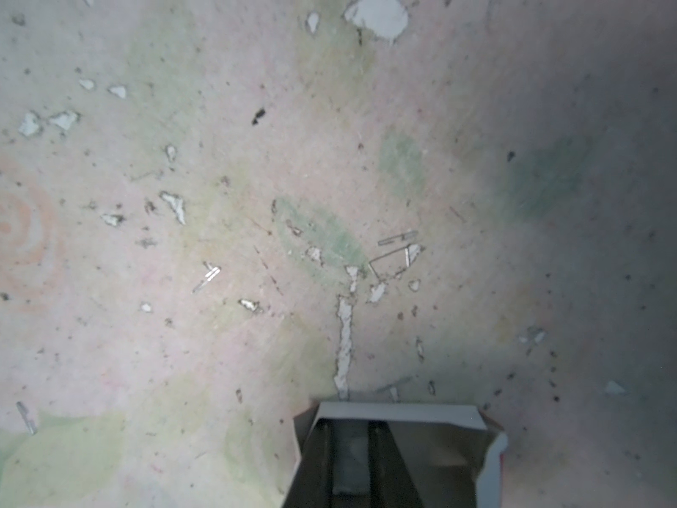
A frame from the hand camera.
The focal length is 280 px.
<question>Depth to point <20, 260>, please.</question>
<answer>I'd say 3.9 in.</answer>
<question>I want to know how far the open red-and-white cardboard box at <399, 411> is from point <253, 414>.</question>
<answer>roughly 2.0 in</answer>
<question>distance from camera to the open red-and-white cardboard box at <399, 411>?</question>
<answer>The open red-and-white cardboard box at <399, 411> sits about 3.5 in away.</answer>
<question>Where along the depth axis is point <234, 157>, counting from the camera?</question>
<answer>The depth is 3.5 in.</answer>
